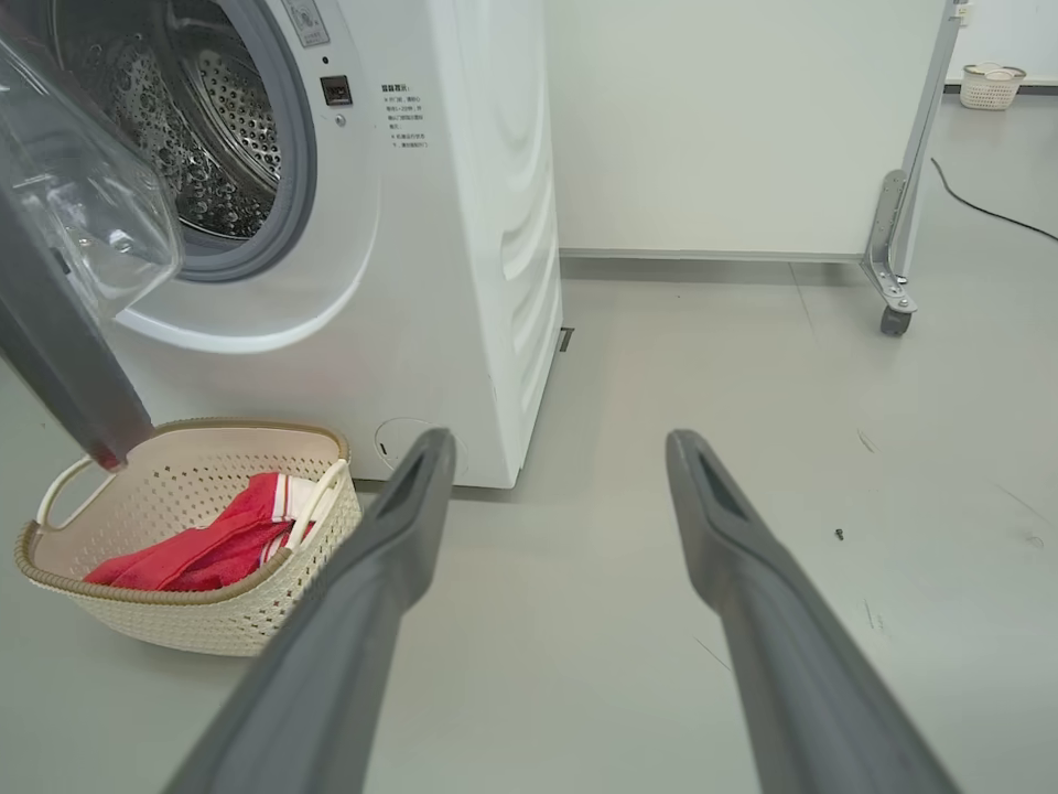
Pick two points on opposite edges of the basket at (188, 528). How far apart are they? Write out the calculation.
Actual size ≈ 24.2 cm
Opposite edges: (128, 634), (250, 421)
Size in pixels = √((250 - 128)² + (634 - 421)²) = 245 px
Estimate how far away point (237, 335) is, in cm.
58.7
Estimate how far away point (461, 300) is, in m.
0.503
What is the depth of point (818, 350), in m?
0.888
